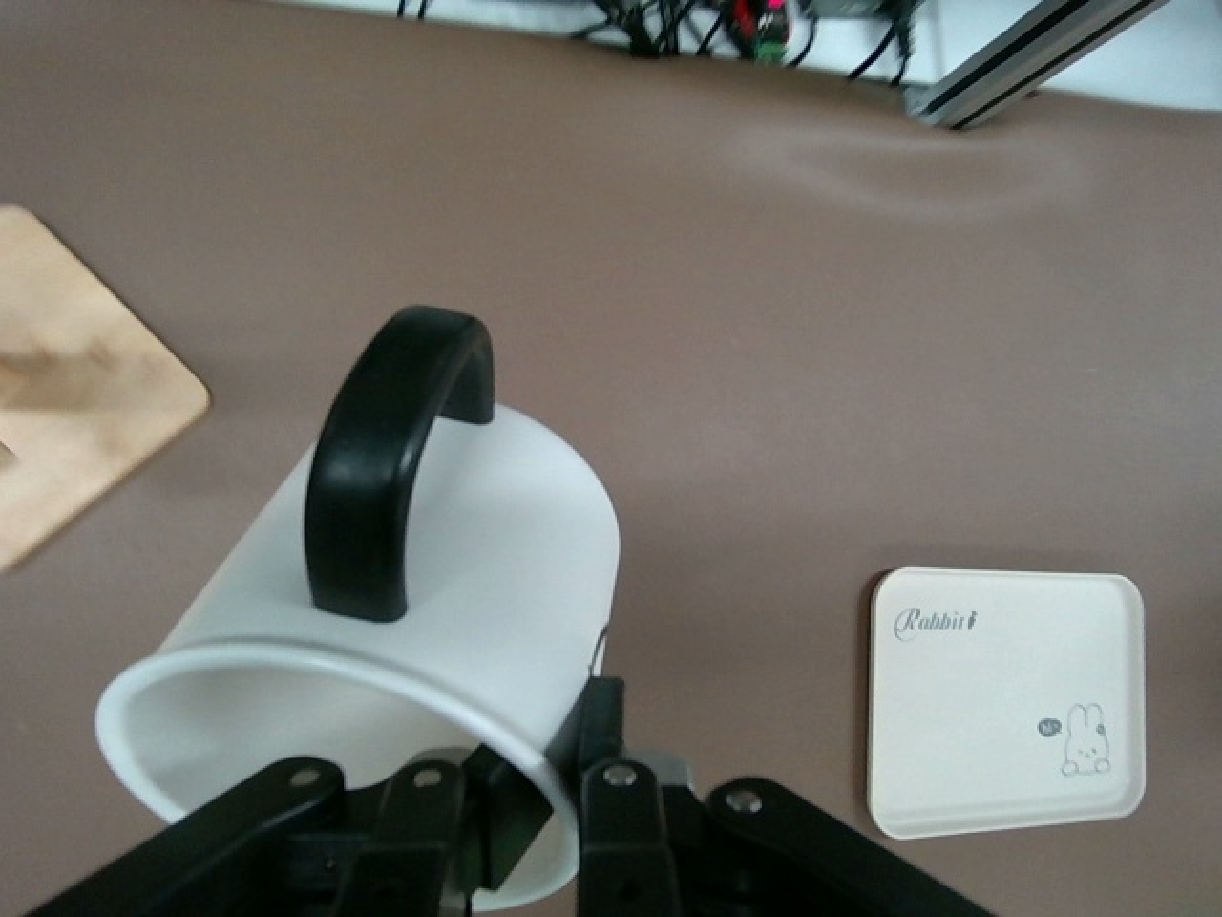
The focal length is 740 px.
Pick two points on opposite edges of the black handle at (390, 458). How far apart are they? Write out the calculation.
Physical span ≈ 5.4 cm
Endpoints: (323, 611), (456, 312)
Span in the image = sqrt((456 - 323)^2 + (611 - 312)^2) = 327 px
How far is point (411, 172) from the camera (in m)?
0.523
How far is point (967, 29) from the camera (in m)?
0.699
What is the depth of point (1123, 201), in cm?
74.2
